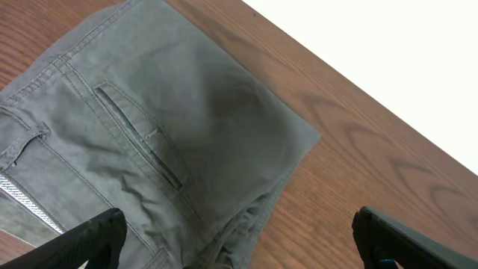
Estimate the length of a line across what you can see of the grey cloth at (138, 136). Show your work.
Physical span ≈ 29.1 cm
Edge pixels: (42, 55), (257, 237)
Span in pixels = sqrt((257 - 42)^2 + (237 - 55)^2) = 282 px
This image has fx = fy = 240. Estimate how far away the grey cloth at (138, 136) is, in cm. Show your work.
Depth = focal length * physical span / span in pixels = 240 * 29.1 / 282 = 24.8 cm
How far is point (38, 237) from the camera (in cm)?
21.5
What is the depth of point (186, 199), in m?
0.242
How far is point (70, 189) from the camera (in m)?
0.207
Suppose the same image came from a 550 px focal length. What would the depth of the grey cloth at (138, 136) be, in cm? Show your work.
Depth = focal length * physical span / span in pixels = 550 * 29.1 / 282 = 56.8 cm
